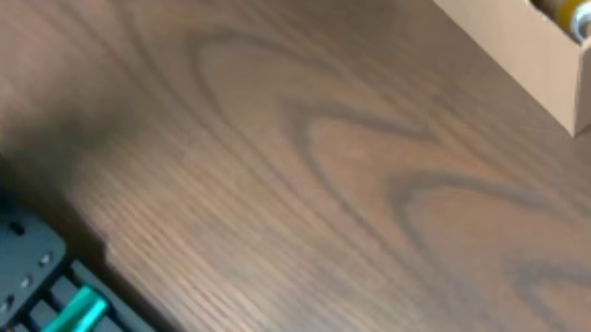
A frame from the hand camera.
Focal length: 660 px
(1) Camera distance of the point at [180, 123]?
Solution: Approx. 51 cm.
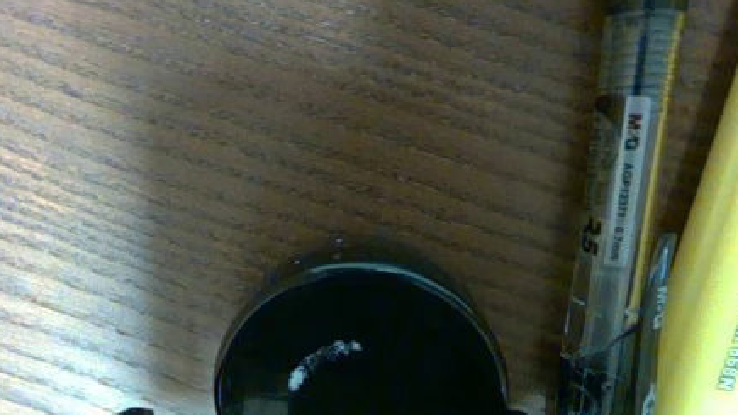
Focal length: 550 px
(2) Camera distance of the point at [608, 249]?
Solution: Approx. 9 cm.
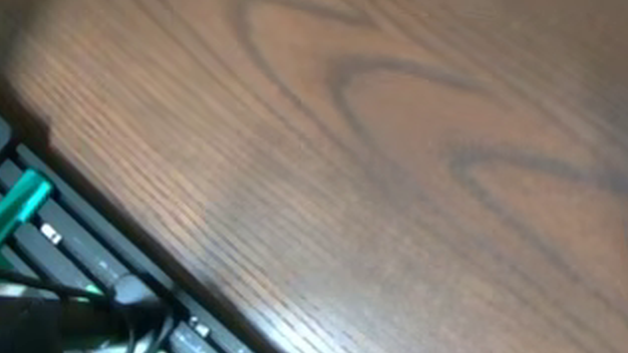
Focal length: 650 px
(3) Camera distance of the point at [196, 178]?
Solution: Approx. 43 cm.
